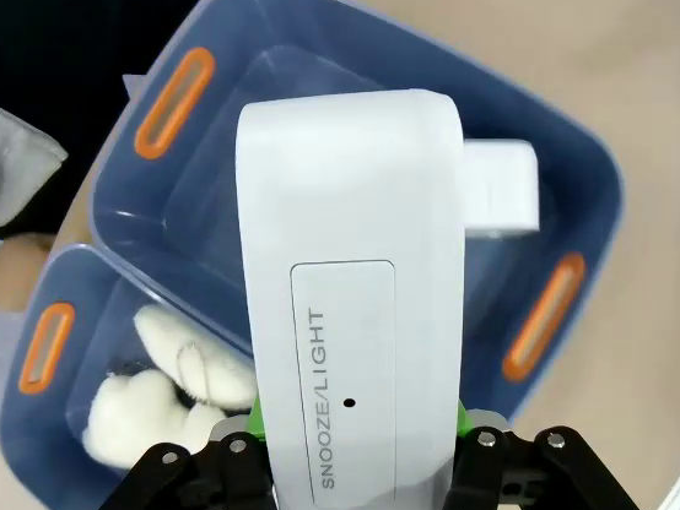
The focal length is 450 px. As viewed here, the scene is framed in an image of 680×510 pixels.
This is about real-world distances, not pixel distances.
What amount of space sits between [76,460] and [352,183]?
0.364 m

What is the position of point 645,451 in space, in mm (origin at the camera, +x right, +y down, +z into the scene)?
(261, 168, 291)

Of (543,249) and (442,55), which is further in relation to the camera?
(543,249)

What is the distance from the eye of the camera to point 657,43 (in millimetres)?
307

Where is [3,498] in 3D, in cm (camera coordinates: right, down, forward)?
(-39.3, 27.5, 34.9)

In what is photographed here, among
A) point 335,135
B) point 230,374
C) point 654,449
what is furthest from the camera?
point 654,449

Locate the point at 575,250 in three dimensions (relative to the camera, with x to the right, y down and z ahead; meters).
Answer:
(0.144, -0.003, 0.247)

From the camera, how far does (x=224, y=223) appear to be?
1.076ft

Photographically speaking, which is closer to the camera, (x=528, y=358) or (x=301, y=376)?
(x=301, y=376)

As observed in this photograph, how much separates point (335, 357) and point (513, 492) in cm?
6.1

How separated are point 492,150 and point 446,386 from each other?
172 mm

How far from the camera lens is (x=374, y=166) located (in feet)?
0.295

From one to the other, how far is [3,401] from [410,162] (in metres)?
0.336

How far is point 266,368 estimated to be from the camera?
99 millimetres

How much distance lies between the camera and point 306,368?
9.9cm

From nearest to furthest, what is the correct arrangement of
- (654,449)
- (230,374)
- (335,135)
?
(335,135) < (230,374) < (654,449)

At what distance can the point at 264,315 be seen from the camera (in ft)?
0.319

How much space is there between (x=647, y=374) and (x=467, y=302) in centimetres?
17.5

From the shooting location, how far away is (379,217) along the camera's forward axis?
92 millimetres

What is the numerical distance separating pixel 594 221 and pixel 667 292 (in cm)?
14.1

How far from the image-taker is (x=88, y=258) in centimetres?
26.9

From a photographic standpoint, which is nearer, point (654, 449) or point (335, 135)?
point (335, 135)

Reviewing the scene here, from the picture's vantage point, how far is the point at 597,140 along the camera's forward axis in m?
0.213
